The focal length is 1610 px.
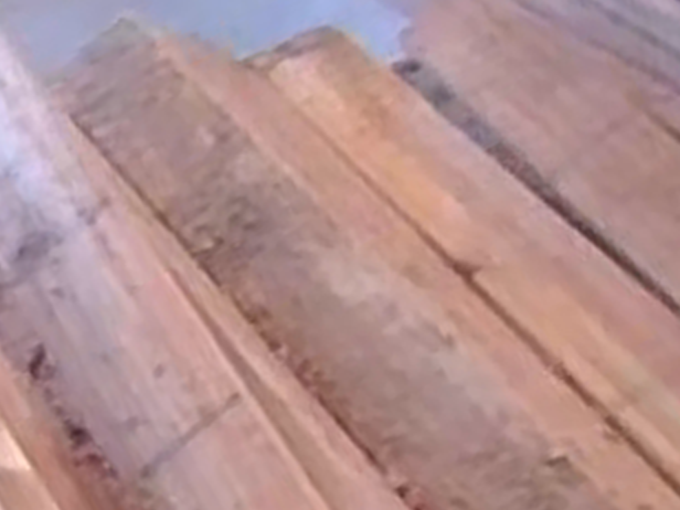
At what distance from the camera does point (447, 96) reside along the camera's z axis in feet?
3.181

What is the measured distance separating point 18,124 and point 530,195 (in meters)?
0.267

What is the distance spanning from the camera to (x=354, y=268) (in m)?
0.767

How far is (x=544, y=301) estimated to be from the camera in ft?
2.586

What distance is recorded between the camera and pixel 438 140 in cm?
91.6

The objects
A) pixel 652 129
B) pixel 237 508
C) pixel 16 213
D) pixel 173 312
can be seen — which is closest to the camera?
pixel 237 508

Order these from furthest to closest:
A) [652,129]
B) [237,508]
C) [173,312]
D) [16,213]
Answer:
[652,129] → [16,213] → [173,312] → [237,508]

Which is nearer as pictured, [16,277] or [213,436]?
[213,436]

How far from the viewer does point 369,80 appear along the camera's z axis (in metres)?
0.943

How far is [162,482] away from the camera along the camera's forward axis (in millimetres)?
666

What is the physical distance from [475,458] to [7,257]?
24.7cm

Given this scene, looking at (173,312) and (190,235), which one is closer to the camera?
(173,312)

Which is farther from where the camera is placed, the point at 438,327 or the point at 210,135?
the point at 210,135

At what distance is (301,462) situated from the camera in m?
0.653

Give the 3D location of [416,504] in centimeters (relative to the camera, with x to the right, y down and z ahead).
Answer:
(3.2, 10.6, 68.3)

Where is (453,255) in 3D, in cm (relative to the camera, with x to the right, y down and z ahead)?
(5.8, 0.0, 82.7)

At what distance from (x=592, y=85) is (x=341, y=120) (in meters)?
0.144

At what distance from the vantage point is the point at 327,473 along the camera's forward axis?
0.650 m

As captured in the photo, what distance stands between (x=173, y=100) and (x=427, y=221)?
153 millimetres

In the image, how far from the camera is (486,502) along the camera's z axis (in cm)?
66.2

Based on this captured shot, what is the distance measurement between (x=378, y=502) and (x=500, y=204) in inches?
10.07

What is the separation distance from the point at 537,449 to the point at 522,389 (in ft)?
0.298

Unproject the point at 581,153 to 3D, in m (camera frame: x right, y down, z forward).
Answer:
(0.133, -0.056, 0.880)
